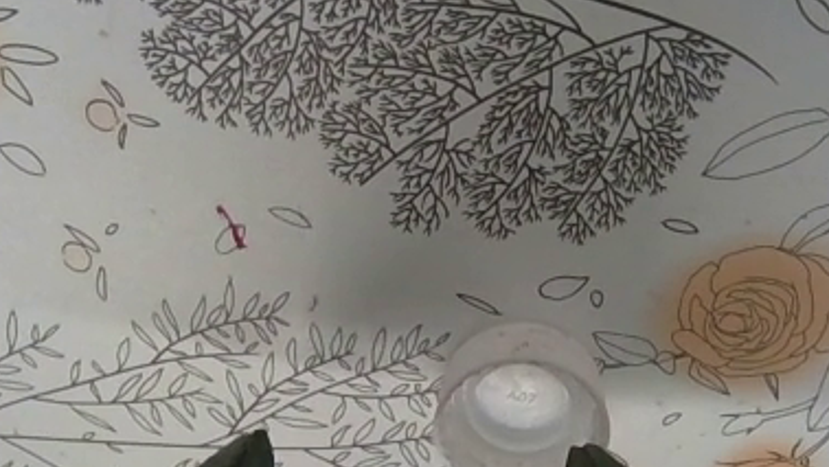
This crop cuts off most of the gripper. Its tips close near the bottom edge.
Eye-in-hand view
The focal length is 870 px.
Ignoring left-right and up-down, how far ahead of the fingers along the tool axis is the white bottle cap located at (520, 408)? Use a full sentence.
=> Along the gripper's pointing direction, the white bottle cap located at (520, 408) lies ahead of the fingertips by 1.7 cm.
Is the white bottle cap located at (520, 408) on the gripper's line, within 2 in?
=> Yes.
